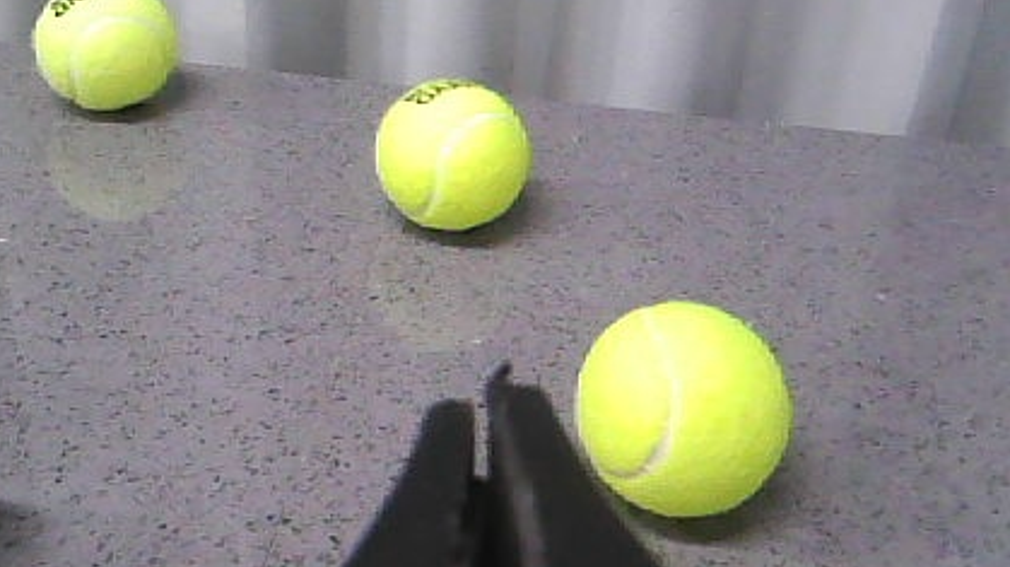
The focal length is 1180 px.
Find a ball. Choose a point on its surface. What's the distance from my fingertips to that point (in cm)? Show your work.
Where the fingertips would meet: pixel (497, 483), depth ≈ 11.7 cm
Ball: pixel (680, 389), depth ≈ 35.4 cm
Ahead = object depth - fingertip depth = 35.4 - 11.7 = 23.7 cm
Right of the fingertips ≈ 6.1 cm
Down from the fingertips ≈ 3.7 cm
Distance = √(ahead² + right² + down²) = √(23.7² + 6.1² + 3.7²) = 24.8 cm
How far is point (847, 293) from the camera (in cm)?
50.9
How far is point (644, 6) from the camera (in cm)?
66.5
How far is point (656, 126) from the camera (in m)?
0.643
